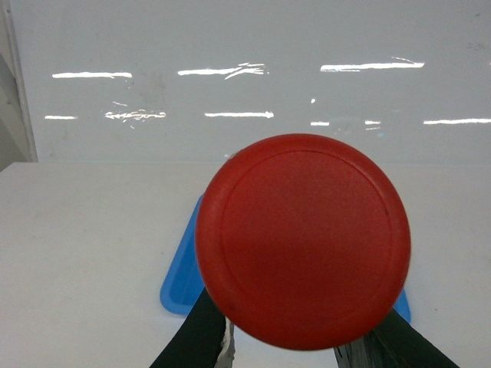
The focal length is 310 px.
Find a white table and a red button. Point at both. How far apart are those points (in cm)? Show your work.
White table: at (84, 252), depth ≈ 53.7 cm
Red button: at (302, 241), depth ≈ 6.1 cm
Gap across the image ≈ 31.7 cm
Depth gap = 53.7 - 6.1 = 47.6 cm
Distance = sqrt(gap across the image^2 + depth gap^2) = sqrt(31.7^2 + 47.6^2) = 57.2 cm
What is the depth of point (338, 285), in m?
0.060
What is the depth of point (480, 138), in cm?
65.6
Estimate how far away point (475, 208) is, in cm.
55.8
